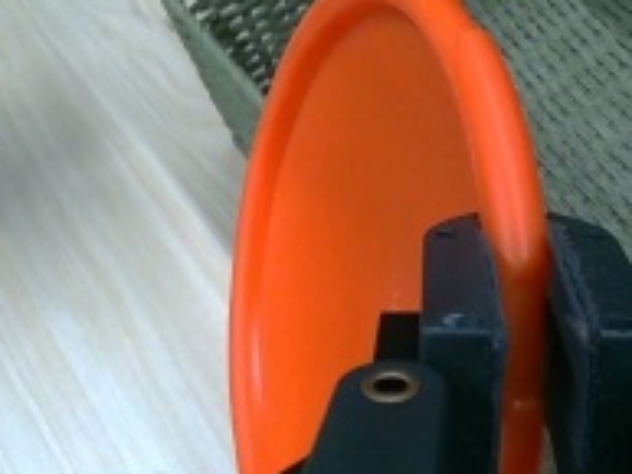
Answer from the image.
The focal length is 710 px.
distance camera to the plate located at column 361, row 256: 21.0 centimeters
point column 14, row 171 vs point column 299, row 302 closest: point column 299, row 302
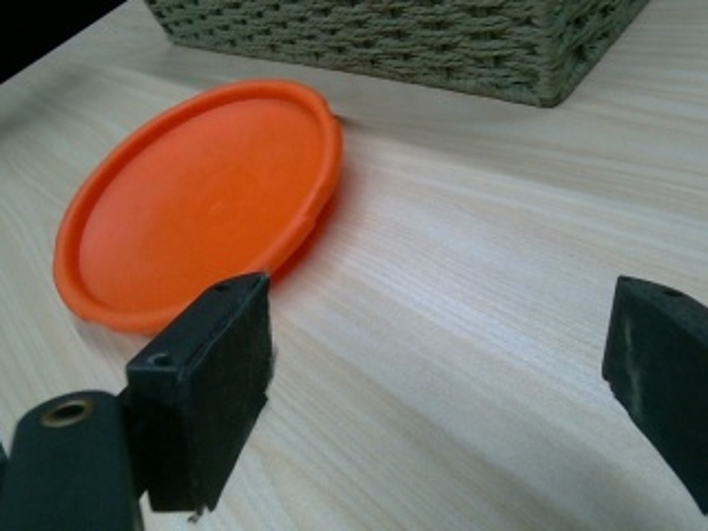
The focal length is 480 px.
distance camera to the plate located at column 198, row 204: 25.2 centimeters
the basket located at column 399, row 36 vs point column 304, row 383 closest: point column 304, row 383
